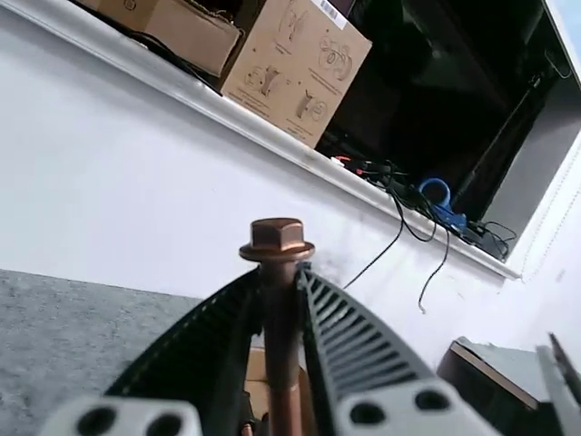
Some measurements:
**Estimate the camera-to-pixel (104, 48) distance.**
about 377mm

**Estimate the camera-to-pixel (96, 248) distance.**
about 469mm

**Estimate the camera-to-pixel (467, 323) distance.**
about 1065mm

